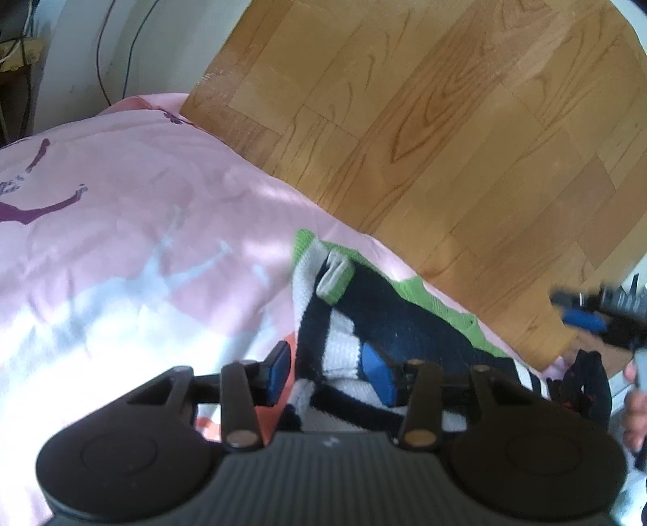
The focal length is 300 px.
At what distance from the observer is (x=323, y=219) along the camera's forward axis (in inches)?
14.13

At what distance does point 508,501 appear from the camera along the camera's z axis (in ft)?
0.120

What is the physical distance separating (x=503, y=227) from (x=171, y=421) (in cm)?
43.6

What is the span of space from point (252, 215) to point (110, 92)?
348 millimetres

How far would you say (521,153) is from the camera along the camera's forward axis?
0.310m

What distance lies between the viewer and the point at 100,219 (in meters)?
0.158

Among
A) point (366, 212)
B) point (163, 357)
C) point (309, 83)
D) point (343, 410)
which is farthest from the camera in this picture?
point (366, 212)

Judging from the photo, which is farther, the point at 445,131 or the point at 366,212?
the point at 366,212

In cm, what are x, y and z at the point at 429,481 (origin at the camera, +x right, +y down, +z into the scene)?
(1.9, 3.9, 4.6)

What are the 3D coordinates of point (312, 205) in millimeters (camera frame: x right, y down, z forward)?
(-23, -93, 370)

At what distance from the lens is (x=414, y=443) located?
0.058 m

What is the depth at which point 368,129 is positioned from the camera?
339 mm

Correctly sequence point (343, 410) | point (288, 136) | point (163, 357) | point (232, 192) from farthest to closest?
point (288, 136) > point (232, 192) > point (343, 410) > point (163, 357)

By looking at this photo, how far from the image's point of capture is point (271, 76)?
1.018ft

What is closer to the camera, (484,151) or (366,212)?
(484,151)

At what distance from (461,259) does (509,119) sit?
8.43 inches

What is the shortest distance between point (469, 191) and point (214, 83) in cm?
36.4

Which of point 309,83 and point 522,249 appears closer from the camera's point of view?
point 309,83

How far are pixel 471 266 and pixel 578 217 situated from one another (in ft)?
0.650

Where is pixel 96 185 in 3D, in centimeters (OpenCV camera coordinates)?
(-18.0, -7.2, 17.0)

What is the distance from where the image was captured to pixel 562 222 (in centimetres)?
34.5

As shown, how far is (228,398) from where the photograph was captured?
0.074 meters

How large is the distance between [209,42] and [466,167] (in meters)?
0.384
